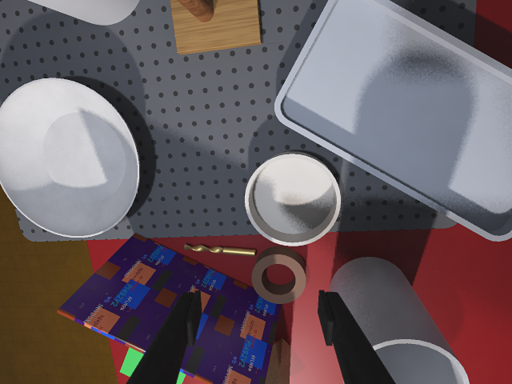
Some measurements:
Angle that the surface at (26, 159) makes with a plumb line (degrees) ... 51°
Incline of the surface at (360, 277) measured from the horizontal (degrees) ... 90°
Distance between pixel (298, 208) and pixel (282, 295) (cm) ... 8.4 cm
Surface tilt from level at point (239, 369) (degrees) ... 76°
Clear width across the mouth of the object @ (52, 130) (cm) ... 13.8 cm
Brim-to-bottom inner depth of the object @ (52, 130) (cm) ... 2.7 cm
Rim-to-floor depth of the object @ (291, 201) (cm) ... 2.0 cm
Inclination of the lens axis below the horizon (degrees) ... 74°
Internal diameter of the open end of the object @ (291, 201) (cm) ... 7.5 cm
